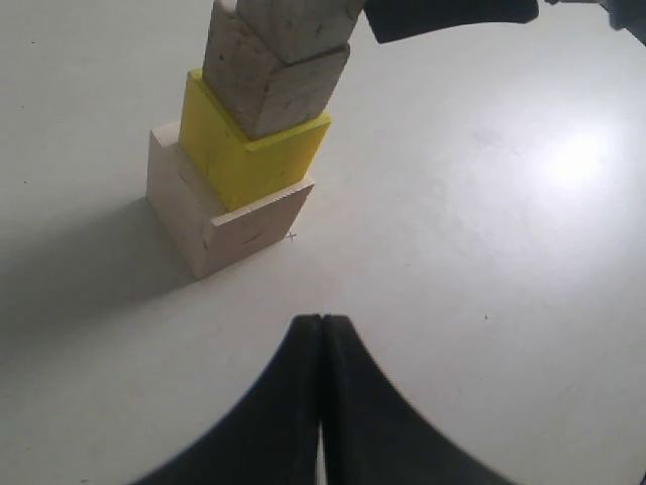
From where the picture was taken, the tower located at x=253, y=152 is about 25.8 centimeters away.
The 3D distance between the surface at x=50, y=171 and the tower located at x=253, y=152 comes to 19.9 centimeters.
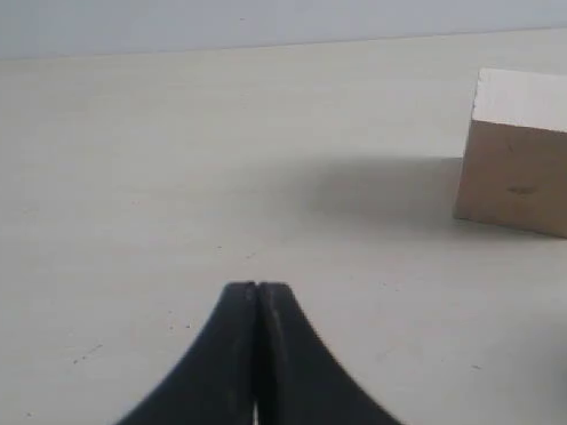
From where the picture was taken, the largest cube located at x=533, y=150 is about 35.1 centimeters away.
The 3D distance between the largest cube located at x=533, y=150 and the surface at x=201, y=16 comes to 40.9 centimeters.
